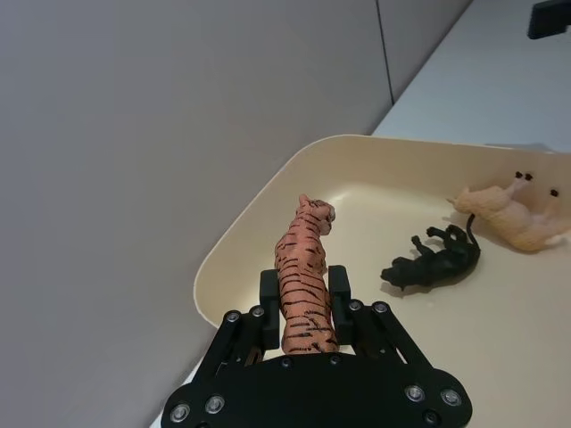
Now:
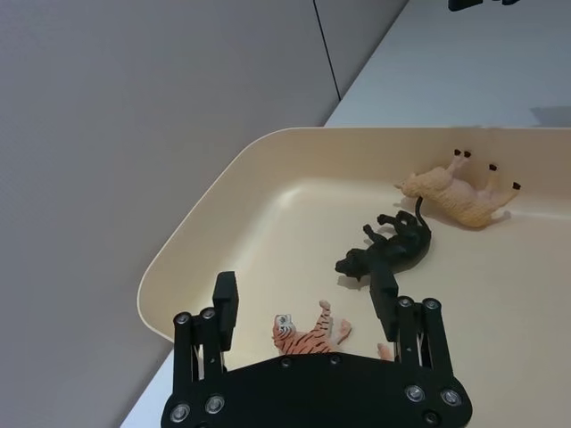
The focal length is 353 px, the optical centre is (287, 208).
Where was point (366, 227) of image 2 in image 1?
[414, 238]
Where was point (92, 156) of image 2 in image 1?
[169, 157]
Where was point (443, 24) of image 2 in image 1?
[509, 29]
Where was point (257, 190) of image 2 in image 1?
[308, 192]
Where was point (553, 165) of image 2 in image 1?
out of view
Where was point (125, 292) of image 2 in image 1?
[186, 281]
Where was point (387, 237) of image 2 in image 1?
[435, 250]
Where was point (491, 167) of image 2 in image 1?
[552, 192]
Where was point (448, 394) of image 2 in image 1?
on the gripper
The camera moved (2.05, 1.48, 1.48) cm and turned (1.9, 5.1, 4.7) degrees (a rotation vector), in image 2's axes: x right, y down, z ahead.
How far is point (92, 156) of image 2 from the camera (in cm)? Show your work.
In image 1: (169, 157)
Lens distortion: small
Without the rotation = (169, 157) rotated by (-1.9, -5.1, -4.7) degrees = (130, 179)
Parallax in x = 130 - 92 = 38 px
Pixels from centre = 130 - 287 = -157 px
Depth = (focal length × move right - pixels from centre × move ahead) / parallax = (353 × 2.05 - (-157) × 1.48) / 38 = (723.65 - (-232.36)) / 38 = 956.01 / 38 = 25.2 cm
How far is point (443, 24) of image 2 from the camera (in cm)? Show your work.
In image 1: (509, 29)
Lens distortion: small
Without the rotation = (509, 29) rotated by (-1.9, -5.1, -4.7) degrees = (451, 36)
Parallax in y = 36 - 24 = 12 px
Pixels from centre = 36 - 208 = -172 px
Depth = (focal length × move down - pixels from centre × move ahead) / parallax = (353 × 1.48 - (-172) × 1.48) / 12 = (522.44 - (-254.56)) / 12 = 777 / 12 = 64.8 cm
